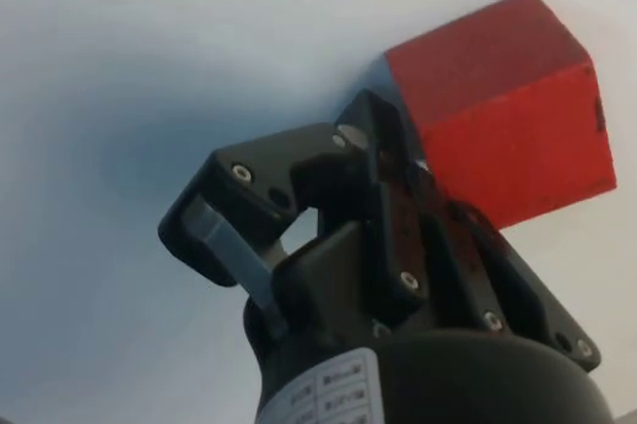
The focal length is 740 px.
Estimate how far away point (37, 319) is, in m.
0.32
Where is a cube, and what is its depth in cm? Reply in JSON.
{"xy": [500, 110], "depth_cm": 20.1}
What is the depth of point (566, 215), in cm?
30.7
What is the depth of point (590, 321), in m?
0.35
